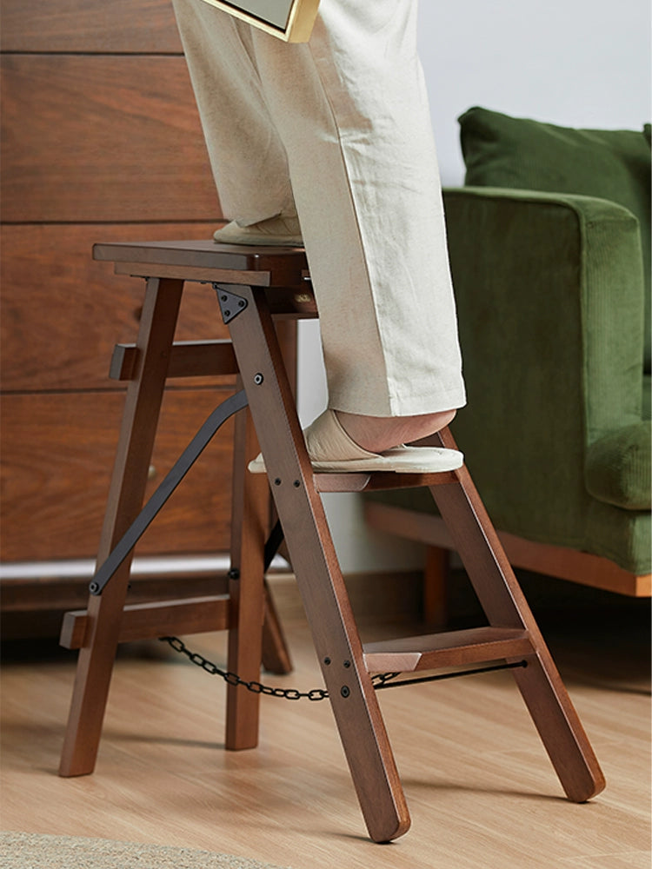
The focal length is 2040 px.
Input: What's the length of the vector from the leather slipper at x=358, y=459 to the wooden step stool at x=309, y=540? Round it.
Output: About 0.1 m.
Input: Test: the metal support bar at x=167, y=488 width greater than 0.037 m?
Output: No.
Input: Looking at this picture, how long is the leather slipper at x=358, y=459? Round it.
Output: About 0.2 m.
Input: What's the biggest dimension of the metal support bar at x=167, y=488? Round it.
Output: About 0.3 m.
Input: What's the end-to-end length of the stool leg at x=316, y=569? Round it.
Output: About 0.6 m.
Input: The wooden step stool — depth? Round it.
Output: About 2.2 m.
